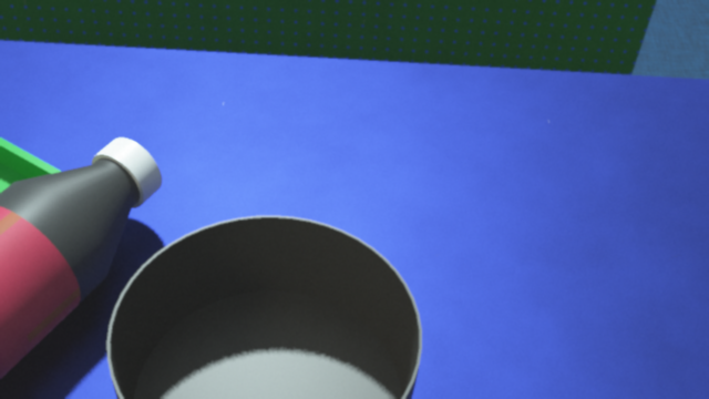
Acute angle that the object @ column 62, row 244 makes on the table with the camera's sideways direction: 60°
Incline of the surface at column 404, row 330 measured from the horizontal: 87°
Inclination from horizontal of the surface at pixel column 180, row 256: 89°
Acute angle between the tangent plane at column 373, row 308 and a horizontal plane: 85°
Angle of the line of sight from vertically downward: 45°
